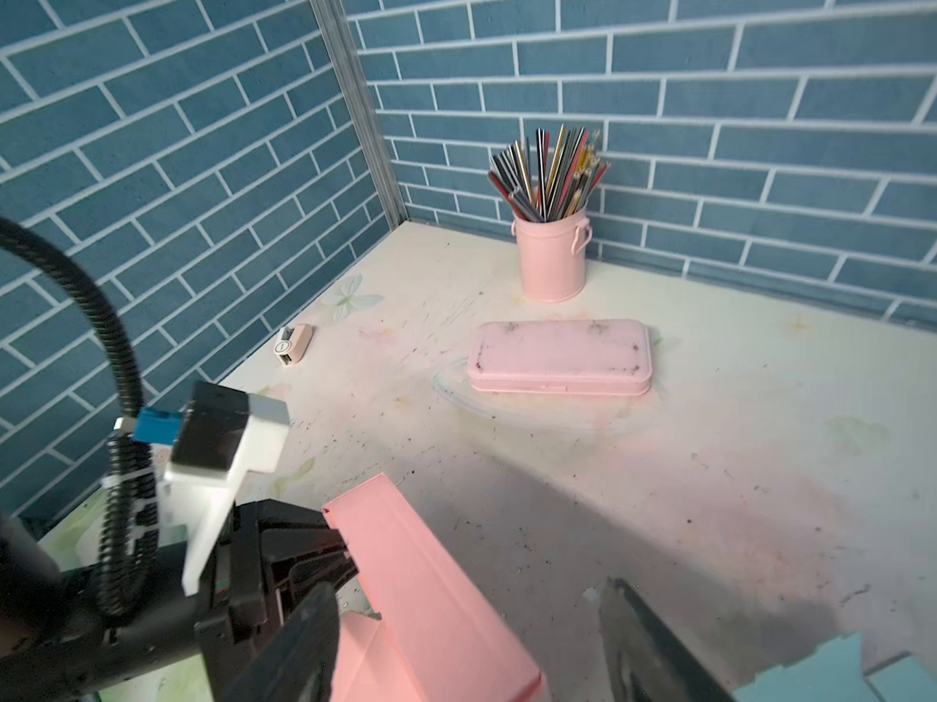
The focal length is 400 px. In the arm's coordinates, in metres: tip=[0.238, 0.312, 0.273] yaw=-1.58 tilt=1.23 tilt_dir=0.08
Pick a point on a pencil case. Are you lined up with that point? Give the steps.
Pencil case: pixel (586, 357)
Going straight down, the gripper lands at: (511, 666)
Offset right in the image ≈ 0.086 m
Offset up in the image ≈ 0.292 m
Image right, in the arm's axes = (cos(yaw), sin(yaw)) = (cos(-1.58), sin(-1.58)) = (-0.009, -1.000)
Image up, in the arm's axes = (-sin(yaw), cos(yaw)) = (1.000, -0.009)
Move = offset right × image right + offset up × image up = 0.086 × (-0.009, -1.000) + 0.292 × (1.000, -0.009) = (0.291, -0.089) m
New position = tip + move = (0.238, 0.312) + (0.291, -0.089) = (0.529, 0.223) m
Length of the move = √(0.291² + (-0.089)²) = 0.304 m
Lined up (within 0.02 m)? 0.304 ≥ 0.02, so no
